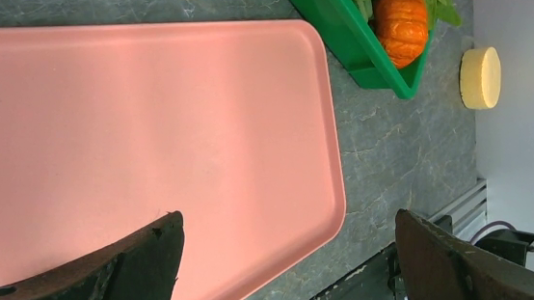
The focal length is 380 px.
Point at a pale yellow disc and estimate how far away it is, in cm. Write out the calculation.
Pixel: (481, 67)
Edge pixels: (480, 48), (480, 108)
Apparent span = 108 − 48 = 60 px
Real span ≈ 10.3 cm
Depth = focal length × real span / apparent span = 380 × 10.3 / 60 = 65.2 cm
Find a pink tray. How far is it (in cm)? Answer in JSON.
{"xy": [115, 125], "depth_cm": 24.4}
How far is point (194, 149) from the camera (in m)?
0.287
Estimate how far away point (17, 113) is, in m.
0.206
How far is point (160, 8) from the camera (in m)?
0.264
